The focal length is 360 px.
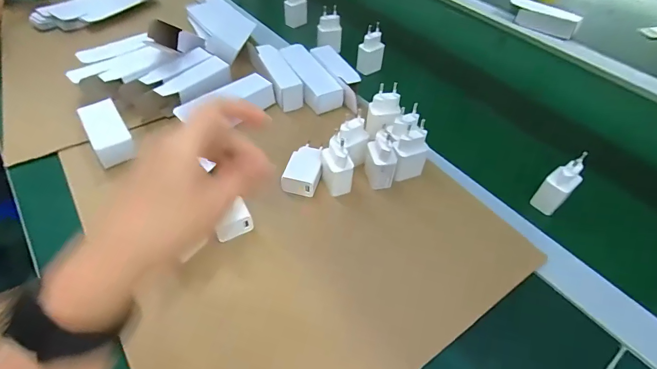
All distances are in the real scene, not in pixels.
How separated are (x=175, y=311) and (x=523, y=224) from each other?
37.1 centimetres

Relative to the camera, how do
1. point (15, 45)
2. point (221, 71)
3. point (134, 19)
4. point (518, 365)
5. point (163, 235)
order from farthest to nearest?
point (134, 19) → point (15, 45) → point (221, 71) → point (518, 365) → point (163, 235)

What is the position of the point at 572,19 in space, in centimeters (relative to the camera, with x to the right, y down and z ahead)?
(47.4, -32.1, 70.9)

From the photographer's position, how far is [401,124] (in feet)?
1.394

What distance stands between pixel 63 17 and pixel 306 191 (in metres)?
0.597

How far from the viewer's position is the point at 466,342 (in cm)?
33.1

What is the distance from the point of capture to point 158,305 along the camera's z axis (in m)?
0.324

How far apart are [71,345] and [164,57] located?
44.6cm

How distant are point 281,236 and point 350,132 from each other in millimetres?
143

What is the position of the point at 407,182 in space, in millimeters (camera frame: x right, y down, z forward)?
(97, -3, 449)

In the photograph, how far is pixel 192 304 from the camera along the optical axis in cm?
33.7

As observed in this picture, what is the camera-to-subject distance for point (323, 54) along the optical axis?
572 millimetres

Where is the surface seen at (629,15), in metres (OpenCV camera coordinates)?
(0.666, -0.374, 0.806)

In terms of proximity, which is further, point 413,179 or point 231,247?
point 413,179

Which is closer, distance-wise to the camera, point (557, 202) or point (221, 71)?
point (557, 202)

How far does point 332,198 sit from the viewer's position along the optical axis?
0.431 meters

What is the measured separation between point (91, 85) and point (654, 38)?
3.374 feet

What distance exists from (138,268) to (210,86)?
14.66 inches

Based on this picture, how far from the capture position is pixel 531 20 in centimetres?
73.9

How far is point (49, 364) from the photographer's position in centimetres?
18.6

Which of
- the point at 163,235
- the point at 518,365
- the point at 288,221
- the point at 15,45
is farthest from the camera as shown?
the point at 15,45

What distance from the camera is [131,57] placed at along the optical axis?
553 millimetres

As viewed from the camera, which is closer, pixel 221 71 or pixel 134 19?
pixel 221 71
